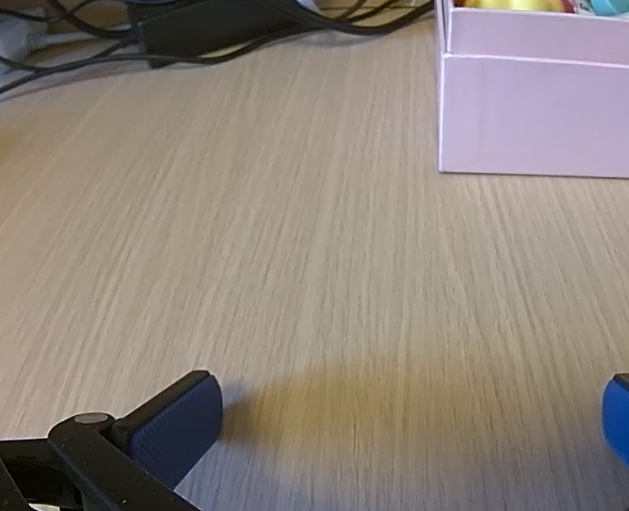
Prompt: For this image, determine the depth of the spot at pixel x=215, y=70. Use cm.
Response: 34.1

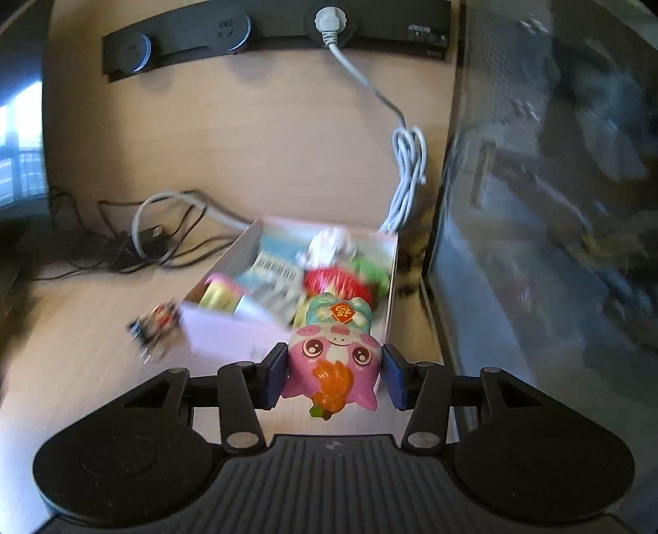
Prompt: For this image, determine the depth of the spot at pixel x=446, y=387. Use cm.
Response: 8.1

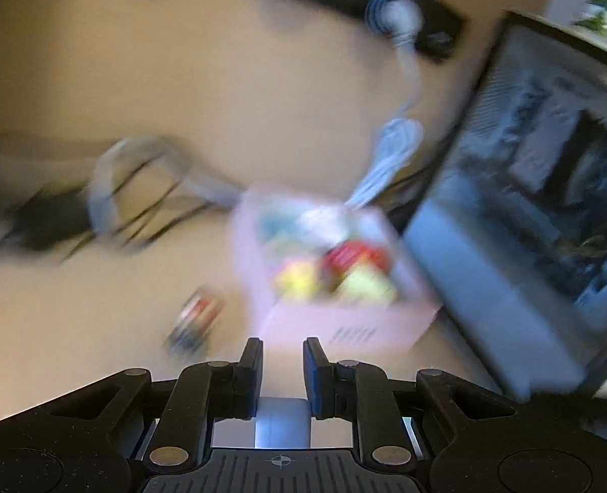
Prompt: For this image, determine the depth of the spot at pixel x=64, y=101. Use cm.
Response: 31.2

